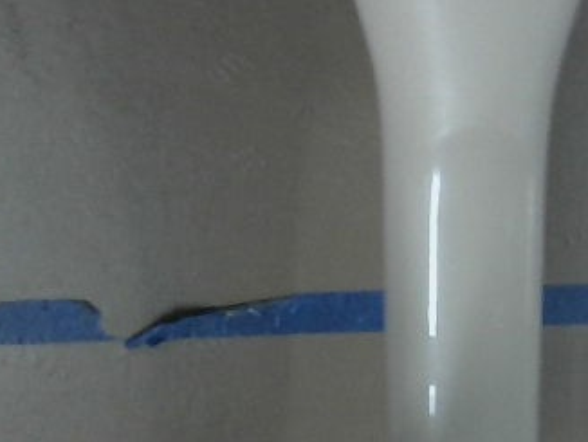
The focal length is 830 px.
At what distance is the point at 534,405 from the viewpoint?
0.373 feet

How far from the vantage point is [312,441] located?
192 millimetres

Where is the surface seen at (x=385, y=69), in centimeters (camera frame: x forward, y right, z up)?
(10.8, 1.2, 2.0)

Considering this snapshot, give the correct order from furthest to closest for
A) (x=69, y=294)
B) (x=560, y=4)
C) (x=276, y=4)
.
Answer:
(x=69, y=294) > (x=276, y=4) > (x=560, y=4)

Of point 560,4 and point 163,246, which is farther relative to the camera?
point 163,246

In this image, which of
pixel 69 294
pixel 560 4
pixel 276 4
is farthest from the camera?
pixel 69 294

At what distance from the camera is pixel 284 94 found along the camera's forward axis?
0.162 metres

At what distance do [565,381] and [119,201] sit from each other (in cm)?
10.6

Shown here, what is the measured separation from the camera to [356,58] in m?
0.159

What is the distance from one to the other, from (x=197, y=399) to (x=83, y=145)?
0.061 m

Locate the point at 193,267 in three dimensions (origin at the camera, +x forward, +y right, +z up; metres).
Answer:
(0.175, -0.020, -0.010)

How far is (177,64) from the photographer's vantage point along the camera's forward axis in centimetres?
16.0

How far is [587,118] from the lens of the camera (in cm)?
16.3

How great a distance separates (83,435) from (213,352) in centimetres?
3.5

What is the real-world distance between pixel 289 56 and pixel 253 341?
6.2cm

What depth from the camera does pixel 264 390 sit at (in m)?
0.187

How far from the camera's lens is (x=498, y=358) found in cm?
10.7

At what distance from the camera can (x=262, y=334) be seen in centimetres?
18.1

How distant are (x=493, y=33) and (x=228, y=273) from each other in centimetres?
9.1

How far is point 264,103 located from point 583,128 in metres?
0.064

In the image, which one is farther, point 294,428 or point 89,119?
point 294,428

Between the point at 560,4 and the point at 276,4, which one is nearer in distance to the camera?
the point at 560,4

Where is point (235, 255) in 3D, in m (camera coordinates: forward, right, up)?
(0.174, -0.012, -0.007)
